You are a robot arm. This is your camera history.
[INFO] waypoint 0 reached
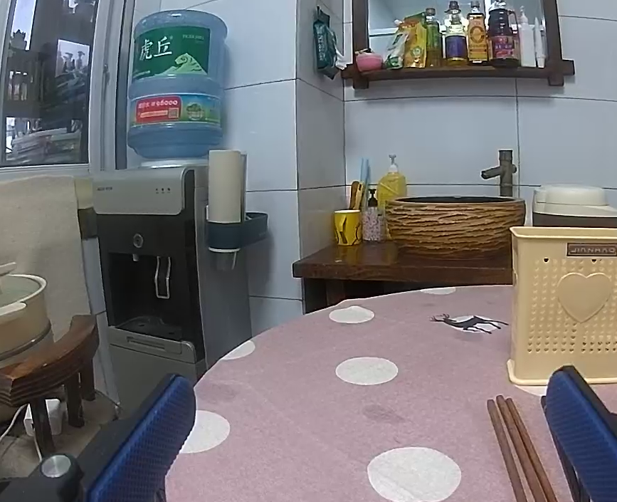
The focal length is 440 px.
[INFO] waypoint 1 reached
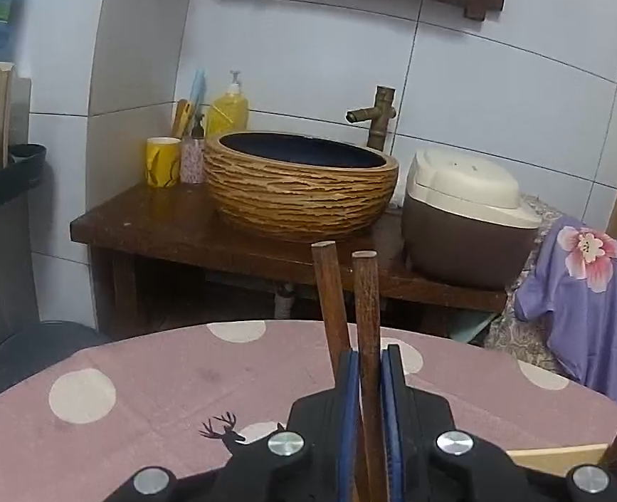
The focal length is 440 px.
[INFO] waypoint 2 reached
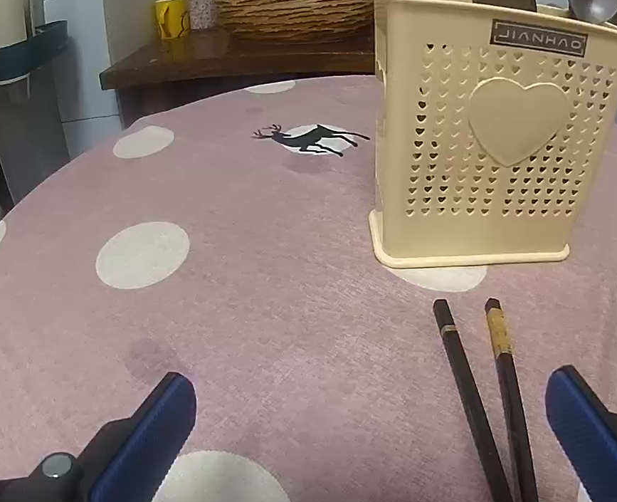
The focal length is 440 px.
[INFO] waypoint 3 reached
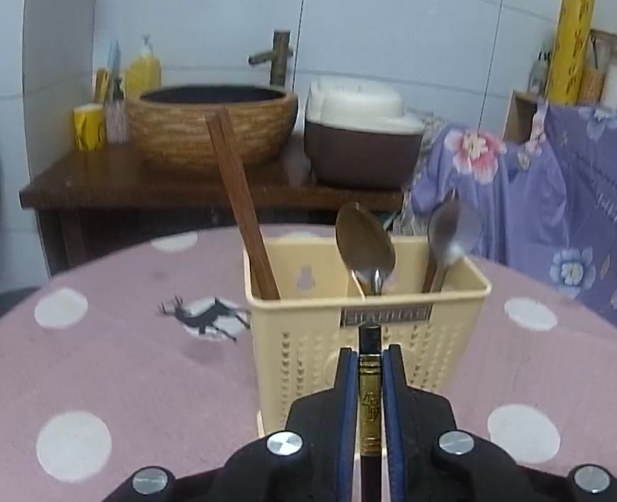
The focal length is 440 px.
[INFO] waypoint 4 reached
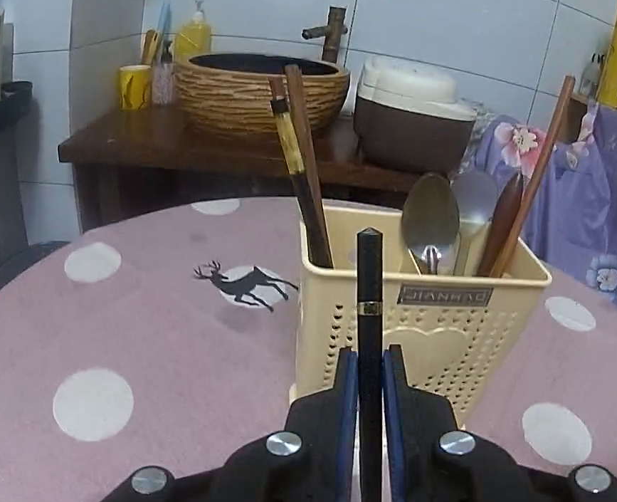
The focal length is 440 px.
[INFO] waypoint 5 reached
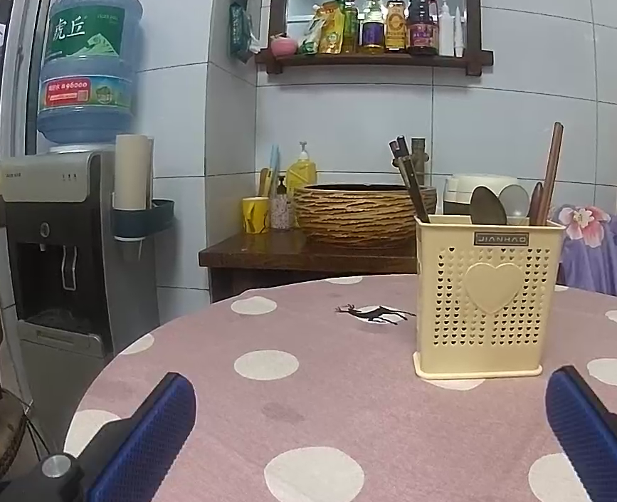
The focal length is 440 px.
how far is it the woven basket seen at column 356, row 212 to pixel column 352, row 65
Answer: 24.7 inches.
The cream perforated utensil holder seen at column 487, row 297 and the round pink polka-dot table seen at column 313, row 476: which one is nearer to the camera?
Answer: The round pink polka-dot table.
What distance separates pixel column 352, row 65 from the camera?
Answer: 53.1 inches.
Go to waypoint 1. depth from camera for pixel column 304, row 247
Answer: 29.5 inches.
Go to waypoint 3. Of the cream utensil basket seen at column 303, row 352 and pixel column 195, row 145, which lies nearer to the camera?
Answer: The cream utensil basket seen at column 303, row 352.
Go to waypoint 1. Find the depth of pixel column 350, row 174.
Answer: 27.6 inches.
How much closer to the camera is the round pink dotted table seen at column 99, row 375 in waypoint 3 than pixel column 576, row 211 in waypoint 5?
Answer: 21.8 inches.
